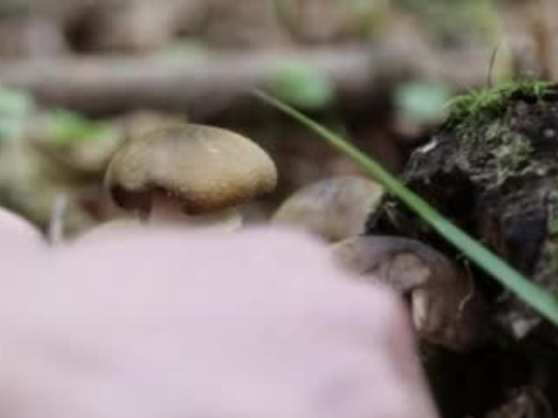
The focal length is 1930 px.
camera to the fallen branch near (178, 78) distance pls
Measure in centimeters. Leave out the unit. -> 138.4
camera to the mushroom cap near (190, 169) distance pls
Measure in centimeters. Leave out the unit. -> 66.1
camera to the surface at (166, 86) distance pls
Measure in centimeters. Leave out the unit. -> 138.0
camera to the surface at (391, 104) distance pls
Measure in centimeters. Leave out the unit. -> 138.3
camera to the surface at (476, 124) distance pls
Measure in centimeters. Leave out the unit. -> 59.0
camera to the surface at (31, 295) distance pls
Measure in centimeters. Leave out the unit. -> 44.5
